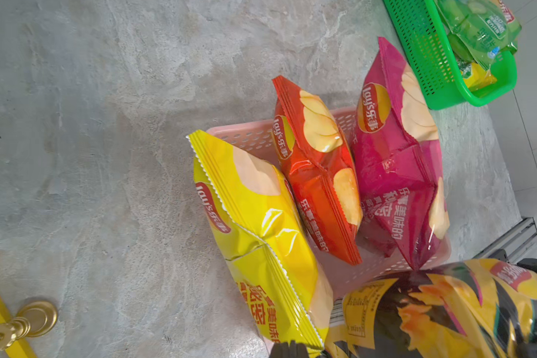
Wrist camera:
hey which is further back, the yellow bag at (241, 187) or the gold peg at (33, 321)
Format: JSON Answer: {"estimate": "gold peg"}
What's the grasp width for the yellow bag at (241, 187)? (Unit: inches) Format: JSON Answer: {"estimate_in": 2.6}
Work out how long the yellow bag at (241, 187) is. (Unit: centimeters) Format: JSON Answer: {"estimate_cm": 15.2}
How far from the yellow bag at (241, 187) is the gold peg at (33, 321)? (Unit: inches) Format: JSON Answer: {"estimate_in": 9.3}
